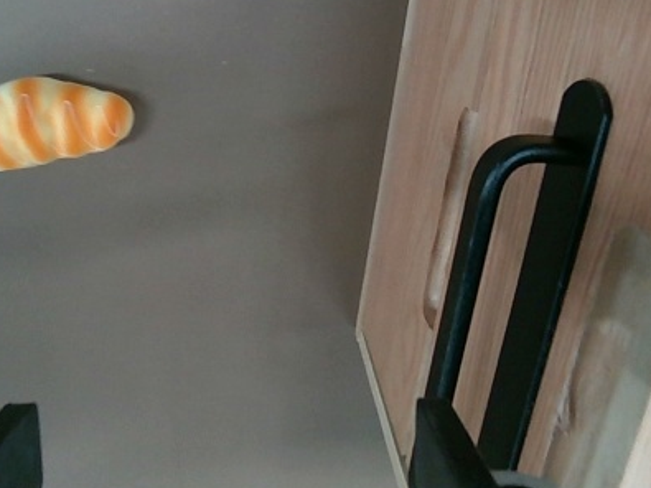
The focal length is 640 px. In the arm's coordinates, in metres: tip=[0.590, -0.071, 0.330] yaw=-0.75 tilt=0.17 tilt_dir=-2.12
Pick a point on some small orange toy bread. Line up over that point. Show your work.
Small orange toy bread: at (38, 121)
Where the gripper would land: (237, 101)
Gap right in the image ≈ -0.135 m
Gap up in the image ≈ -0.004 m
Image right, in the arm's axes = (cos(yaw), sin(yaw)) = (cos(-0.75), sin(-0.75)) = (0.732, -0.682)
Image up, in the arm's axes = (-sin(yaw), cos(yaw)) = (0.682, 0.732)
Move = gap right × image right + gap up × image up = -0.135 × (0.732, -0.682) + (-0.004) × (0.682, 0.732) = (-0.102, 0.089) m
Goal = tip + move = (0.590, -0.071) + (-0.102, 0.089) = (0.488, 0.018) m
Length of the move = √((-0.102)² + 0.089²) = 0.135 m
Lined up before moving (within 0.02 m)? 0.135 ≥ 0.02, so no
